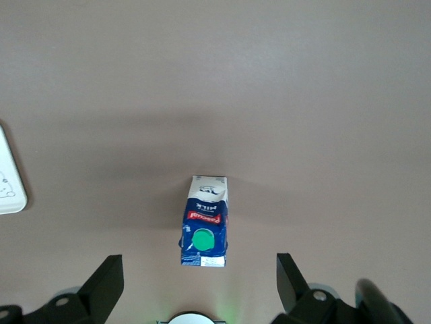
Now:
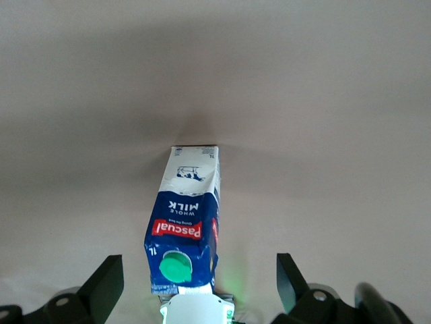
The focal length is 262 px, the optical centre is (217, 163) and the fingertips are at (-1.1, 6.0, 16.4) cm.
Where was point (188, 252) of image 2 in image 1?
[212, 229]
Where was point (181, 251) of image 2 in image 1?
[207, 228]
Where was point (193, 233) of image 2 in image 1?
[214, 220]
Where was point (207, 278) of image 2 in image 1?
[222, 251]
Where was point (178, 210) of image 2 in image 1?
[202, 209]
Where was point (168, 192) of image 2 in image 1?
[194, 198]
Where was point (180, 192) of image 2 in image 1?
[203, 199]
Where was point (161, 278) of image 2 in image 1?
[192, 248]
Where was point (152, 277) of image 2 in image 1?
[184, 249]
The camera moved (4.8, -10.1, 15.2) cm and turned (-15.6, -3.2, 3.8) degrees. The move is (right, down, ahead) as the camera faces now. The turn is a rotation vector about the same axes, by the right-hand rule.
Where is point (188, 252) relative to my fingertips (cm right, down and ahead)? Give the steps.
Match in image 1: (212, 229)
Lens distortion: small
Corrected for the turn = (212, 229) rotated by (15.6, 3.2, -3.8) degrees = (229, 156)
Disparity in y = 156 - 252 = -96 px
Pixels from centre = 156 - 163 = -7 px
Depth = (focal length · move down - pixels from centre · move ahead) / disparity = (262 · (-10.1) - (-7) · 15.2) / (-96) = (-2646.2 - (-106.4)) / (-96) = -2539.8 / (-96) = 26.5 cm
Right of the camera = (x - centre x) · depth / focal length = (188 - 217) · 26.5 / 262 = -2.9 cm
Down from the camera = (y - centre y) · depth / focal length = (252 - 163) · 26.5 / 262 = 9.0 cm
From the fingertips = (right, down, depth) - fingertips = (-2.9, 9.0, 26.5) - (-1.1, 6.0, 16.4) = (-1.8, 3.0, 10.1) cm
Would the fingertips close on that exact spot? no
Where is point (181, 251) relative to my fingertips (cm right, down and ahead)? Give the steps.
Match in image 1: (207, 228)
Lens distortion: small
Corrected for the turn = (207, 228) rotated by (15.6, 3.2, -3.8) degrees = (224, 155)
Disparity in y = 155 - 251 = -96 px
Pixels from centre = 155 - 163 = -8 px
Depth = (focal length · move down - pixels from centre · move ahead) / disparity = (262 · (-10.1) - (-8) · 15.2) / (-96) = (-2646.2 - (-121.6)) / (-96) = -2524.6 / (-96) = 26.3 cm
Right of the camera = (x - centre x) · depth / focal length = (181 - 217) · 26.3 / 262 = -3.6 cm
Down from the camera = (y - centre y) · depth / focal length = (251 - 163) · 26.3 / 262 = 8.8 cm
From the fingertips = (right, down, depth) - fingertips = (-3.6, 8.8, 26.3) - (-1.1, 6.0, 16.4) = (-2.5, 2.8, 9.9) cm
Would the fingertips close on that exact spot? no
